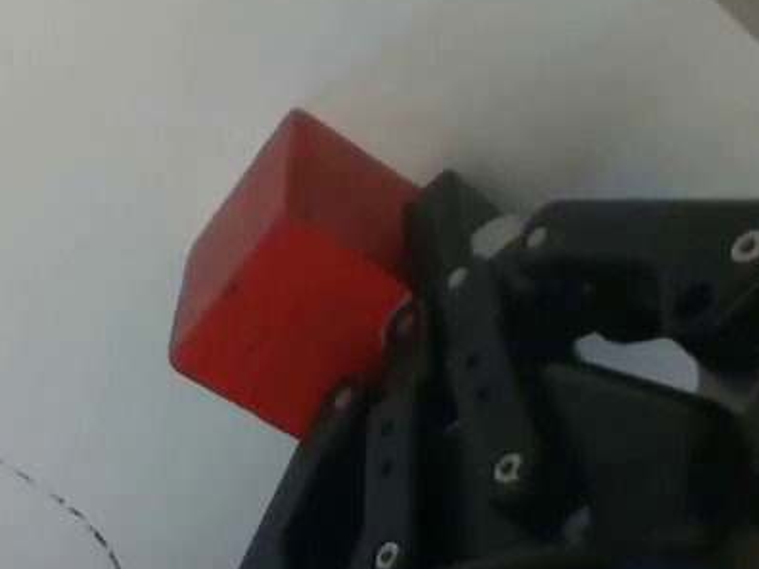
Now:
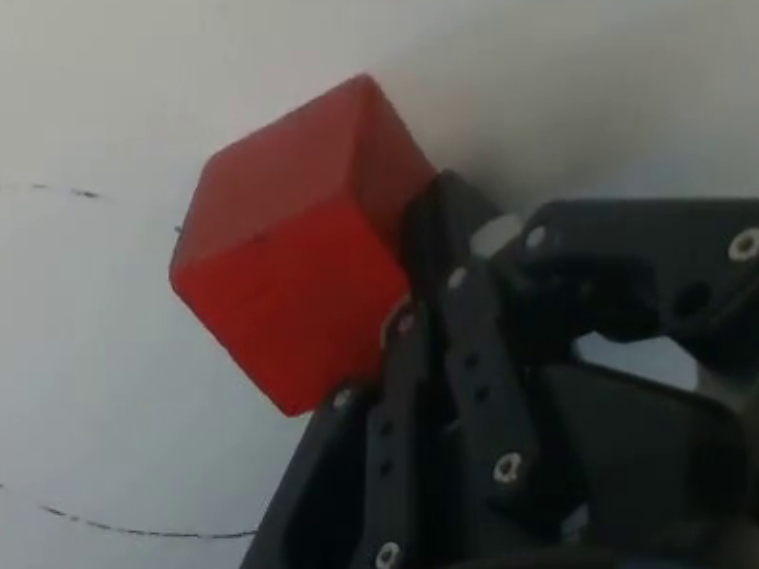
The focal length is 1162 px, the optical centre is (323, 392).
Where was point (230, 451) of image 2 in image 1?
out of view
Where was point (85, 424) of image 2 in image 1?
out of view
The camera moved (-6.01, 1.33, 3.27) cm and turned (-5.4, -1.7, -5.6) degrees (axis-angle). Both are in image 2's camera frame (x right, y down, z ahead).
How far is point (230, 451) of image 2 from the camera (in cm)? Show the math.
Same point in image 1: out of view, so can't triangulate
Depth ≈ 36.7 cm
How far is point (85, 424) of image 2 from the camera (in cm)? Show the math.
Same point in image 1: out of view, so can't triangulate
Depth ≈ 36.7 cm
